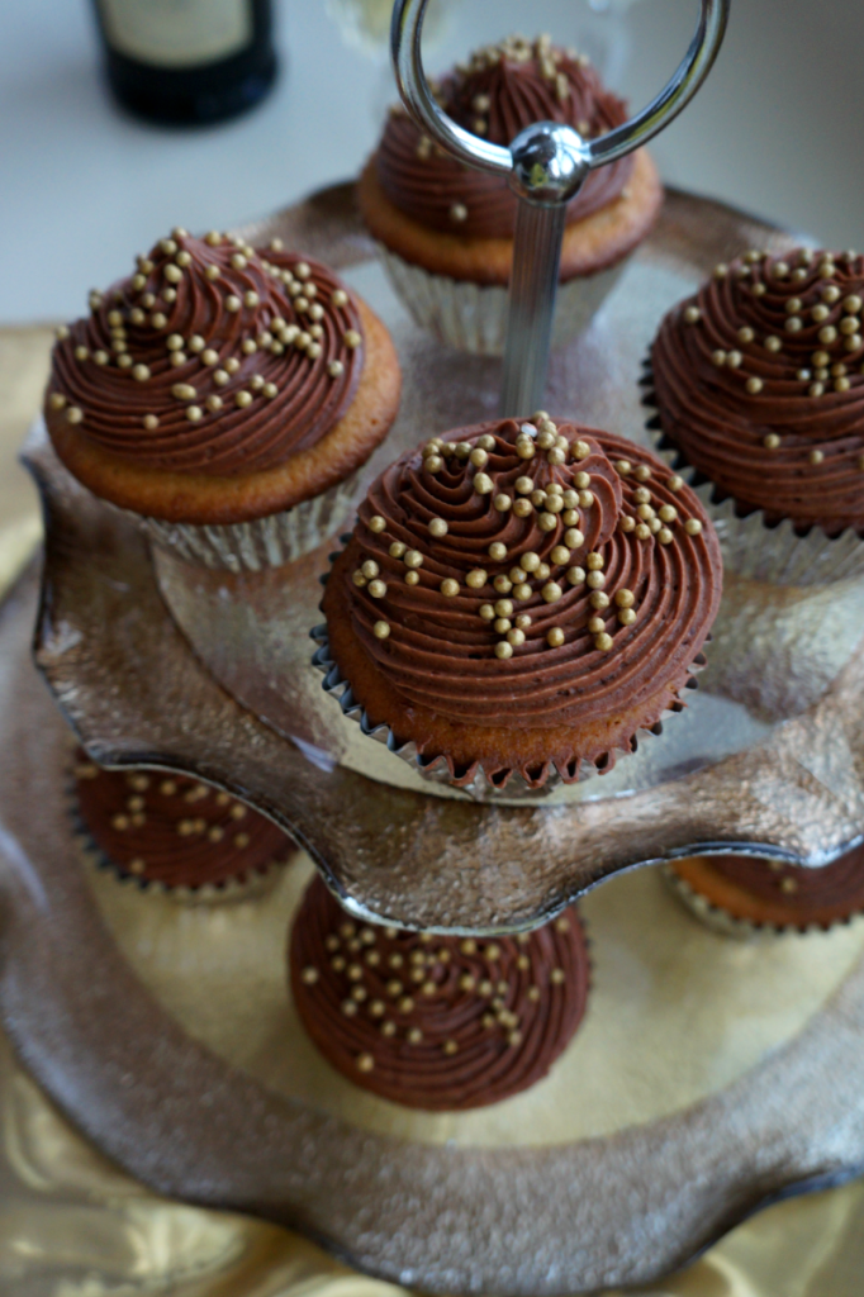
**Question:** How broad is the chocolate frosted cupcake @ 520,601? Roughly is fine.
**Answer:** 7 centimeters or so.

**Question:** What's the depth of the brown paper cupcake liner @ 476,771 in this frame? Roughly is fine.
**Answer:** Approximately 30 centimeters.

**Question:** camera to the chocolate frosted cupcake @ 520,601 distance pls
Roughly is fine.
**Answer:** The depth is 28 centimeters.

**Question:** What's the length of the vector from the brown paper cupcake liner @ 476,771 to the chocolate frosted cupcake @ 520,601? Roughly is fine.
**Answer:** About 3 centimeters, straight-line.

